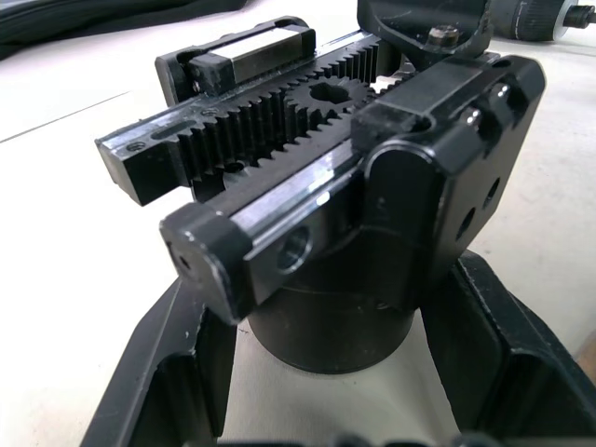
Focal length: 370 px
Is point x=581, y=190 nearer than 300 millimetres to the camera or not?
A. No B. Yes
B

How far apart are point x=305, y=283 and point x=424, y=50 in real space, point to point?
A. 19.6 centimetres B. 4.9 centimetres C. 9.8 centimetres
B

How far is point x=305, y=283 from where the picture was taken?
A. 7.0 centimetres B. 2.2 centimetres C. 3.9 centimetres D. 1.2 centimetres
A

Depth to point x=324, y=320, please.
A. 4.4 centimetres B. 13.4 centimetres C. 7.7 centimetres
C

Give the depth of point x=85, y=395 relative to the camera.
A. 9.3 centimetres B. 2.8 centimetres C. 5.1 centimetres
A

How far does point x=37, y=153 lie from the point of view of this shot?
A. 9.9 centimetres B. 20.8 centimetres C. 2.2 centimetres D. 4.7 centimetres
B

